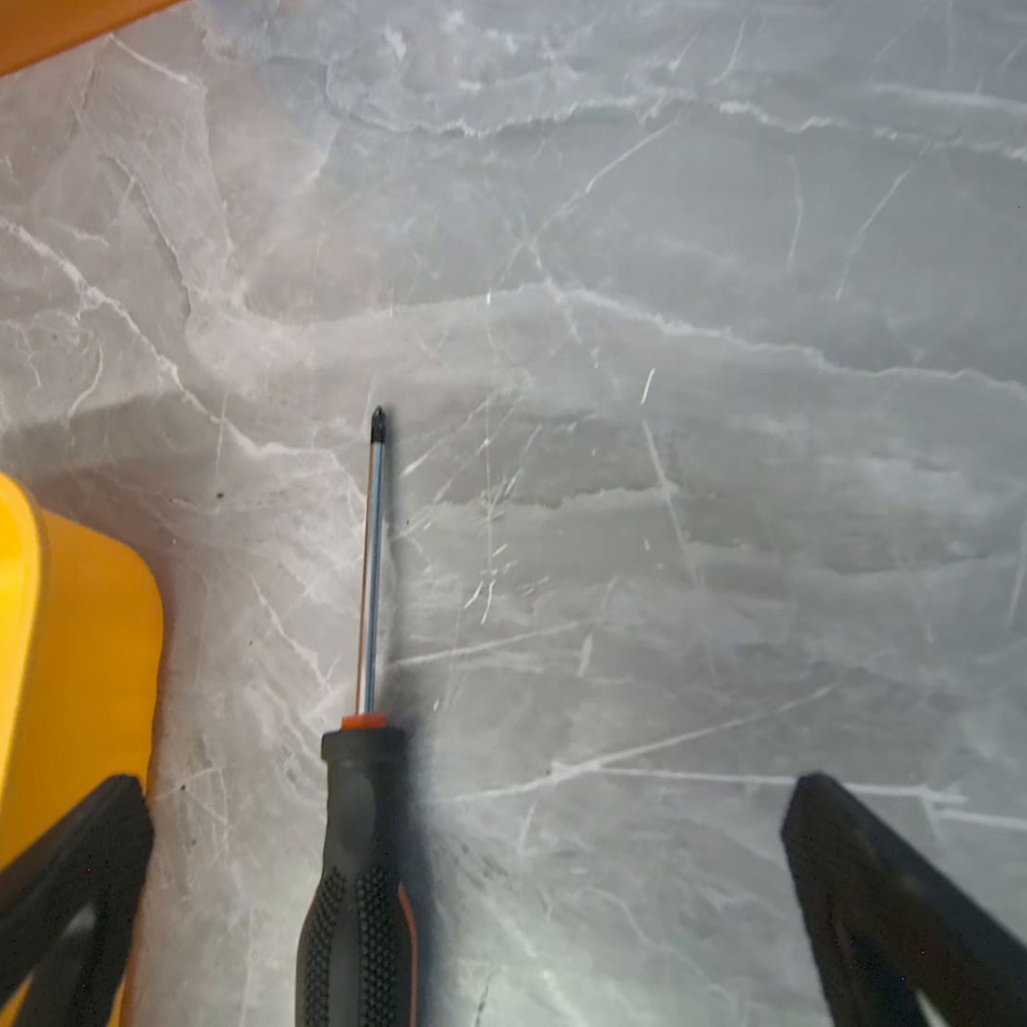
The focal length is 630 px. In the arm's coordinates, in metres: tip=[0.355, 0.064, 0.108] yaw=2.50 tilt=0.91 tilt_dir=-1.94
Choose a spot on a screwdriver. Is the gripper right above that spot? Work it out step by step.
Screwdriver: pixel (358, 943)
Going straight down, the gripper lands at: (584, 774)
Gap right in the image ≈ -0.054 m
Gap up in the image ≈ -0.034 m
Image right, in the arm's axes = (cos(yaw), sin(yaw)) = (cos(2.50), sin(2.50)) = (-0.801, 0.598)
Image up, in the arm's axes = (-sin(yaw), cos(yaw)) = (-0.598, -0.801)
Move = gap right · image right + gap up · image up = -0.054 · (-0.801, 0.598) + (-0.034) · (-0.598, -0.801) = (0.064, -0.005) m
Target = tip + move = (0.355, 0.064) + (0.064, -0.005) = (0.419, 0.059) m
Length of the move = √(0.064² + (-0.005)²) = 0.064 m
Lined up (within 0.02 m)? 0.064 ≥ 0.02, so no
